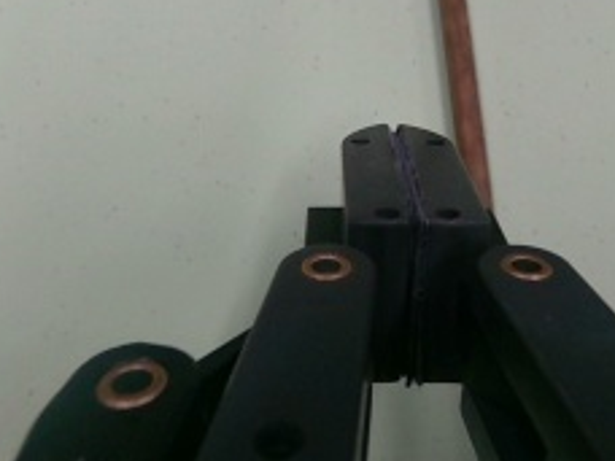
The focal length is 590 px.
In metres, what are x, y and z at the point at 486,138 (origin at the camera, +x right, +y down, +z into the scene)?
(0.042, -0.022, 0.134)

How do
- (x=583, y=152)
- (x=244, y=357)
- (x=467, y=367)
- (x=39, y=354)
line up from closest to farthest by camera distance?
(x=244, y=357)
(x=467, y=367)
(x=39, y=354)
(x=583, y=152)

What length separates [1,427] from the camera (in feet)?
0.351

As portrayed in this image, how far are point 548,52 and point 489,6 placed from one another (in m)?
0.020

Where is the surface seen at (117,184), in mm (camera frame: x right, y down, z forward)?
(-39, -10, 124)

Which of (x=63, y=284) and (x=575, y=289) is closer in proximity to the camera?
(x=575, y=289)

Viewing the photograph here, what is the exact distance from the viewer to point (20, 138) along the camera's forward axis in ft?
0.417

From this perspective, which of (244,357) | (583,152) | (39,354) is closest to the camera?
(244,357)

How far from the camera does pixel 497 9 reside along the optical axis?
149mm

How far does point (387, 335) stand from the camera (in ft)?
0.286

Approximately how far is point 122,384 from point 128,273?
57 mm

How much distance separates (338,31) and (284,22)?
0.53 inches

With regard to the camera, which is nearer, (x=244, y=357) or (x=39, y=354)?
(x=244, y=357)

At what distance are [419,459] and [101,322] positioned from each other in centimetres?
6.4

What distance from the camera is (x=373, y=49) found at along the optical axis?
0.464 feet

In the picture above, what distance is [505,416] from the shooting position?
7.7 cm

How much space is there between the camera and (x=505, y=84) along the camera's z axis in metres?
0.140

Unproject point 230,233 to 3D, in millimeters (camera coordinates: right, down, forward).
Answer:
(-15, 0, 122)

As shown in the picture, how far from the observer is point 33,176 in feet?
0.407

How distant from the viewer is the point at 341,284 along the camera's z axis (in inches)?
2.91

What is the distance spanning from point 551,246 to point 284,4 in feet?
0.285

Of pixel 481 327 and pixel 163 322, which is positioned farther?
pixel 163 322

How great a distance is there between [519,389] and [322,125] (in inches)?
3.21
